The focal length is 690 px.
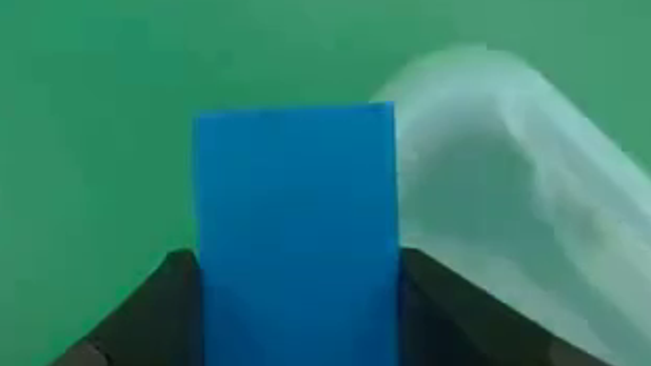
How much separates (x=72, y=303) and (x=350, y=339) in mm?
240

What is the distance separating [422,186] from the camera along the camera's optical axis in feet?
0.884

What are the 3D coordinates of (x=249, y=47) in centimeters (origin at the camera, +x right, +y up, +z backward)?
(-3.2, 5.6, -27.8)

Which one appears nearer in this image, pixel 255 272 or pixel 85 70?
pixel 255 272

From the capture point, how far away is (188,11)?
282 mm

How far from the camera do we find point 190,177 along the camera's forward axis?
28.9 centimetres

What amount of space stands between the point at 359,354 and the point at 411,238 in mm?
173

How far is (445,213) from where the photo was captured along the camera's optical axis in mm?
269

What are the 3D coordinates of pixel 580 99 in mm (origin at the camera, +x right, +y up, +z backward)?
(89, 30, -257)

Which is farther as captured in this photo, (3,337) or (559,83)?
(3,337)

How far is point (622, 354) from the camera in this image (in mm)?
262

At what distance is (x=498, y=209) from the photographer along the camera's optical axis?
0.265 metres

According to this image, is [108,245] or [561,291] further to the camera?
[108,245]

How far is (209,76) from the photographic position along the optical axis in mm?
283

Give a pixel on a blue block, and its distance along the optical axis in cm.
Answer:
(296, 310), 10.1 cm

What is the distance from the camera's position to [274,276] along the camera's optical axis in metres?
0.100

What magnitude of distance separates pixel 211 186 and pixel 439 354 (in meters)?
0.039

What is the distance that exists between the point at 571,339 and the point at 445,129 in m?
0.089
